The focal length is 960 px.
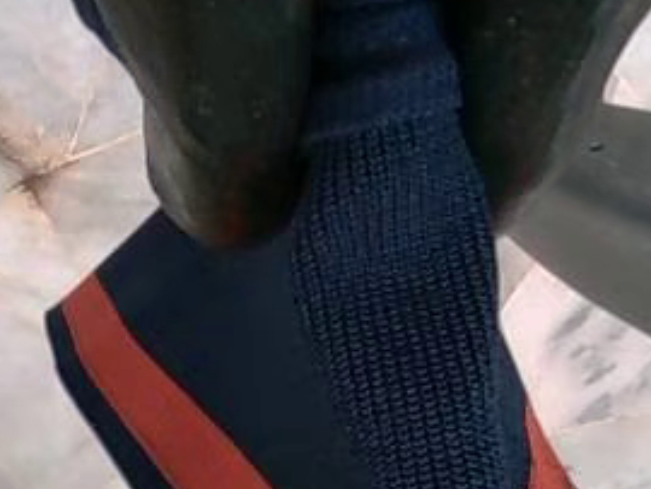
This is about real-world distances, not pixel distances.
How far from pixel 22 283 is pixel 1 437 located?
0.210 m

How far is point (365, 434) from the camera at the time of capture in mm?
71

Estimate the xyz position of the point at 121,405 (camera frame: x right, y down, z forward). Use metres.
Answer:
(-0.032, 0.025, 0.147)

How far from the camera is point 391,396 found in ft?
0.232

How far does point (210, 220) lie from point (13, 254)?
2.949ft

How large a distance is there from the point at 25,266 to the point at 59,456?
0.263 m

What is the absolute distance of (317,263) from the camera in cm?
7.3

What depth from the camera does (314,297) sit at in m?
0.073

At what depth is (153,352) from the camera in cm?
14.2

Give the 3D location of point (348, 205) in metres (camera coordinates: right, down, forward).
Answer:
(0.002, -0.003, 0.072)

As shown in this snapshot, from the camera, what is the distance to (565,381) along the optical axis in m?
1.132

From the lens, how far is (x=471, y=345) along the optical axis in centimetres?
7.0

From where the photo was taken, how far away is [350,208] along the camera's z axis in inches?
2.82

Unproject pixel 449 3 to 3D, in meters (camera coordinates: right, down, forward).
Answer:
(0.009, -0.017, 0.070)

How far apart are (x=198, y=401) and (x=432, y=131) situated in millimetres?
72

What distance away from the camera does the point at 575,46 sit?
0.224ft
